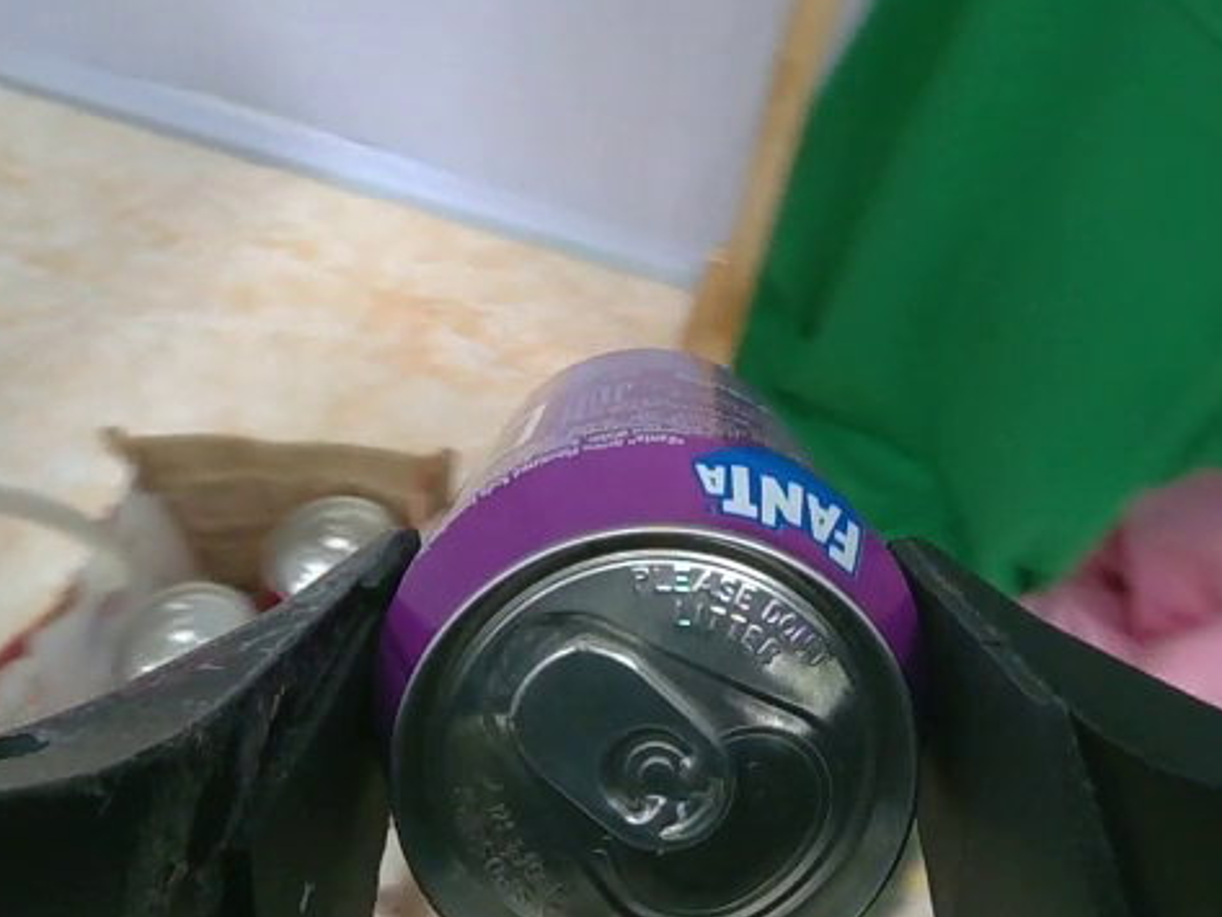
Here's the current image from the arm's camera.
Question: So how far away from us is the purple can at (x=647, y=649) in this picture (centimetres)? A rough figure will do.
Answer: approximately 10 cm

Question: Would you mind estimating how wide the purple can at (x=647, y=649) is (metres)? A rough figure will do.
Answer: approximately 0.06 m

